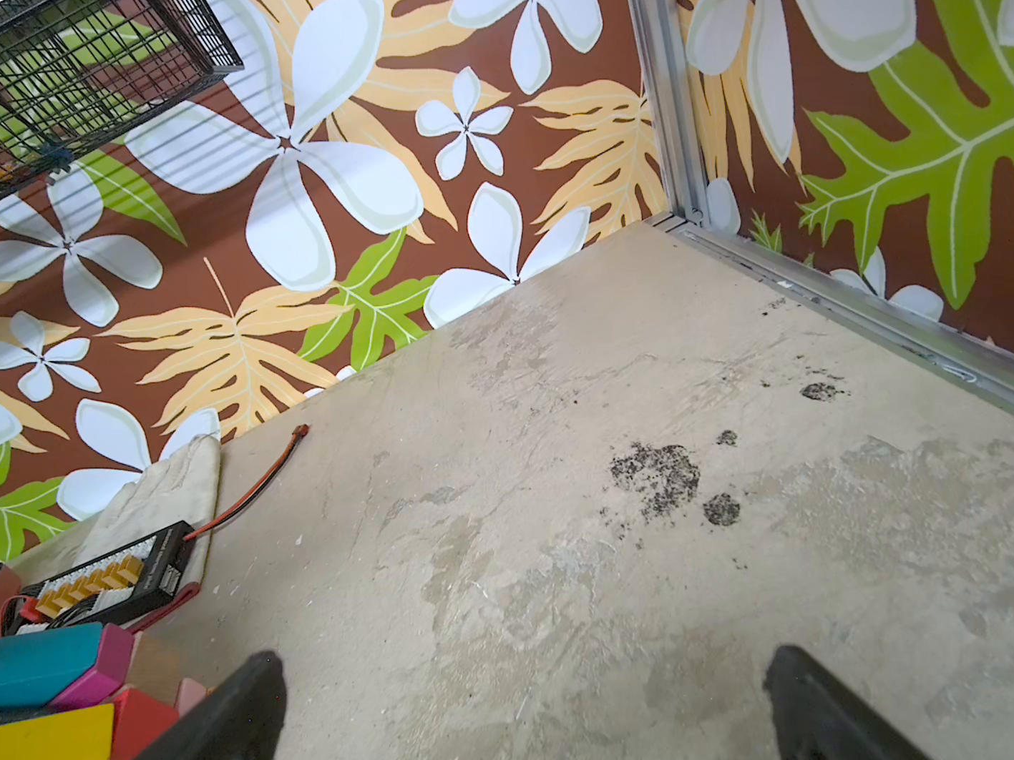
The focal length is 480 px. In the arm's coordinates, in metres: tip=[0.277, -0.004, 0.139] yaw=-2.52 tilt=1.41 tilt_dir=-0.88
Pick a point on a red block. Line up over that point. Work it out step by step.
Red block: pixel (141, 718)
Going straight down, the gripper lands: below the picture
Gap right in the picture ≈ -0.214 m
Gap up in the picture ≈ 0.053 m
Picture right, in the arm's axes = (cos(yaw), sin(yaw)) = (cos(-2.52), sin(-2.52)) = (-0.813, -0.582)
Picture up, in the arm's axes = (-sin(yaw), cos(yaw)) = (0.582, -0.813)
Move = gap right × picture right + gap up × picture up = -0.214 × (-0.813, -0.582) + 0.053 × (0.582, -0.813) = (0.205, 0.081) m
Goal = tip + move = (0.277, -0.004) + (0.205, 0.081) = (0.482, 0.077) m
Length of the move = √(0.205² + 0.081²) = 0.220 m
Lined up before the move (within 0.02 m)? 0.220 ≥ 0.02, so no
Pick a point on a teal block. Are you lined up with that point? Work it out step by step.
Teal block: pixel (30, 663)
Going straight down, the gripper lands: below the picture
Gap right in the picture ≈ -0.243 m
Gap up in the picture ≈ 0.064 m
Picture right, in the arm's axes = (cos(yaw), sin(yaw)) = (cos(-2.52), sin(-2.52)) = (-0.813, -0.582)
Picture up, in the arm's axes = (-sin(yaw), cos(yaw)) = (0.582, -0.813)
Move = gap right × picture right + gap up × picture up = -0.243 × (-0.813, -0.582) + 0.064 × (0.582, -0.813) = (0.235, 0.089) m
Goal = tip + move = (0.277, -0.004) + (0.235, 0.089) = (0.512, 0.085) m
Length of the move = √(0.235² + 0.089²) = 0.251 m
Lined up (within 0.02 m)? 0.251 ≥ 0.02, so no
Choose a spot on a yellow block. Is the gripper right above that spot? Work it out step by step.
Yellow block: pixel (41, 746)
Going straight down, the gripper lands: below the picture
Gap right in the picture ≈ -0.224 m
Gap up in the picture ≈ 0.035 m
Picture right, in the arm's axes = (cos(yaw), sin(yaw)) = (cos(-2.52), sin(-2.52)) = (-0.813, -0.582)
Picture up, in the arm's axes = (-sin(yaw), cos(yaw)) = (0.582, -0.813)
Move = gap right × picture right + gap up × picture up = -0.224 × (-0.813, -0.582) + 0.035 × (0.582, -0.813) = (0.202, 0.102) m
Goal = tip + move = (0.277, -0.004) + (0.202, 0.102) = (0.479, 0.098) m
Length of the move = √(0.202² + 0.102²) = 0.226 m
Lined up (within 0.02 m)? 0.226 ≥ 0.02, so no
